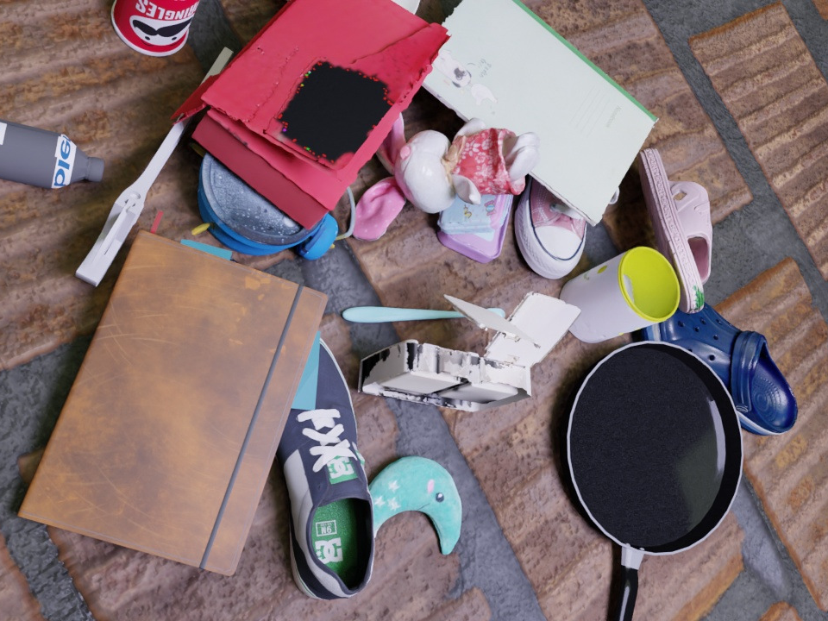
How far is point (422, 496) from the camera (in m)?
0.713
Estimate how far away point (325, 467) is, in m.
0.634
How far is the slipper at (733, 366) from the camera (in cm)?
94.4
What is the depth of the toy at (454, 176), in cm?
77.4
